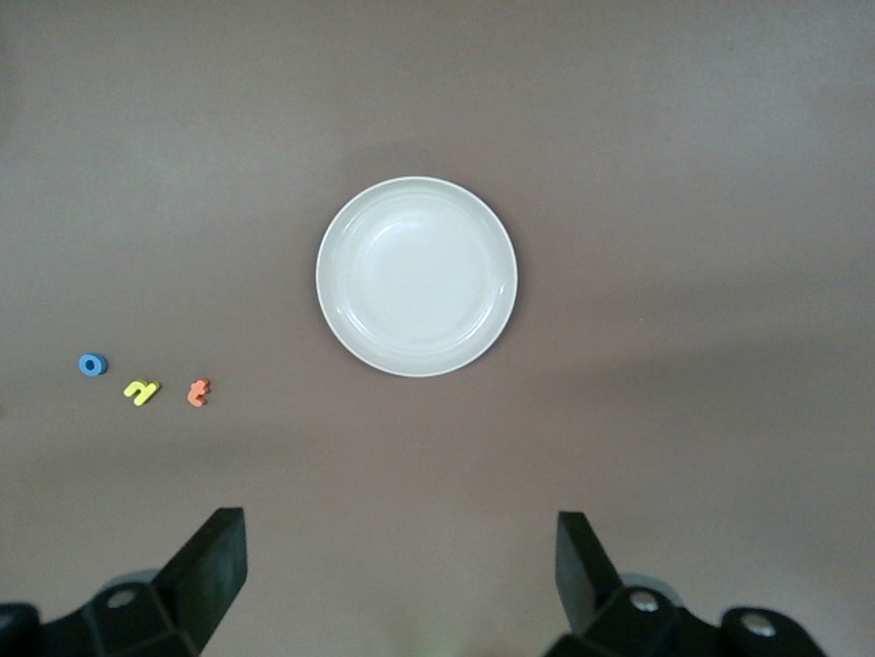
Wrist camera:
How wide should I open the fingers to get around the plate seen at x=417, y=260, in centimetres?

19.7 centimetres

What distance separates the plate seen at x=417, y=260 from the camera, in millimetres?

536 millimetres

